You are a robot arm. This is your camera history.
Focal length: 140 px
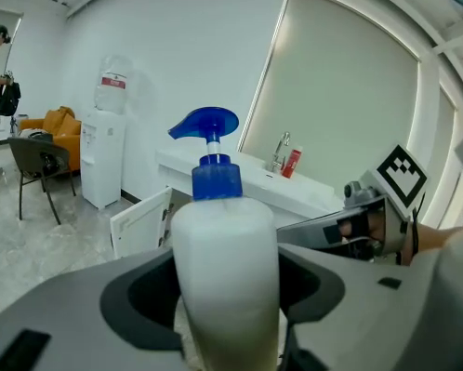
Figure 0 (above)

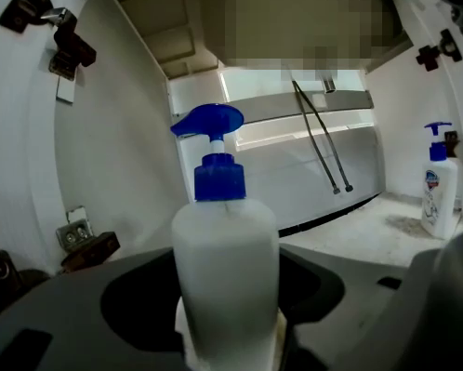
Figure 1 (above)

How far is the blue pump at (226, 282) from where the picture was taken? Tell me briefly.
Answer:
I'd say 5.7 centimeters.
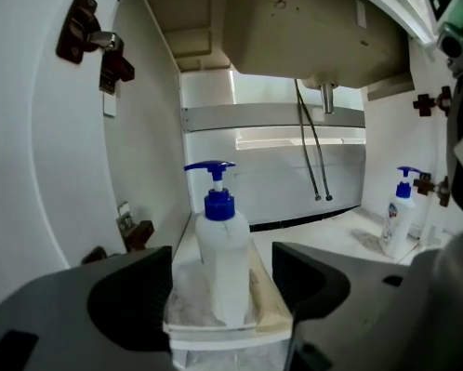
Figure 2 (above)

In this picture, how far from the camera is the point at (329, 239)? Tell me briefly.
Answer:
About 28.0 centimeters from the camera.
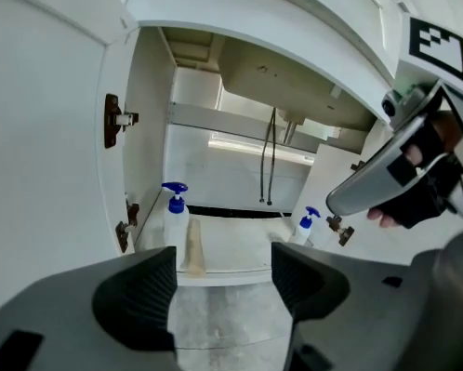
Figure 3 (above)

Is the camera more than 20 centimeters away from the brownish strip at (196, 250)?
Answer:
yes
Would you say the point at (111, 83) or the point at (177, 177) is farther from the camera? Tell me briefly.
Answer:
It's the point at (177, 177).
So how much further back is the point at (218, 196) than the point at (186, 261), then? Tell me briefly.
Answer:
44.0 centimeters behind.
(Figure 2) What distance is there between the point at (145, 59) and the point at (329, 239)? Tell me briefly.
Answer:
~51.6 centimeters
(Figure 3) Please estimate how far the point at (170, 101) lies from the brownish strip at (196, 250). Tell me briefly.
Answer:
It comes to 52.4 centimeters.
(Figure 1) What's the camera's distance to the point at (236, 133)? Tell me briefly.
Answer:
It's roughly 46.4 centimeters from the lens.
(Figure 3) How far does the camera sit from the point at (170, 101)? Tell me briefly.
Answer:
I'd estimate 45.9 centimeters.
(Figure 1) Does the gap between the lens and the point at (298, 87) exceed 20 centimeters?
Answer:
yes
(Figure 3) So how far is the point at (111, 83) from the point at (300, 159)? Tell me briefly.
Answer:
Looks like 82.3 centimeters.
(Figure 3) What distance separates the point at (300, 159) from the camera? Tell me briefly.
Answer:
About 73.7 centimeters from the camera.
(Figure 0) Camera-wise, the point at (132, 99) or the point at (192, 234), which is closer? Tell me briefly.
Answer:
That's the point at (192, 234).
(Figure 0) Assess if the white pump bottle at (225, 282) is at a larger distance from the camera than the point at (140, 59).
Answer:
no
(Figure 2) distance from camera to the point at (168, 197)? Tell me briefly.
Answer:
It's roughly 27.4 centimeters from the lens.
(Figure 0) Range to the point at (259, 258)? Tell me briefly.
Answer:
It's about 8.0 centimeters away.
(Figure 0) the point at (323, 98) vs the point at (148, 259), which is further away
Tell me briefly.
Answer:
The more distant is the point at (323, 98).
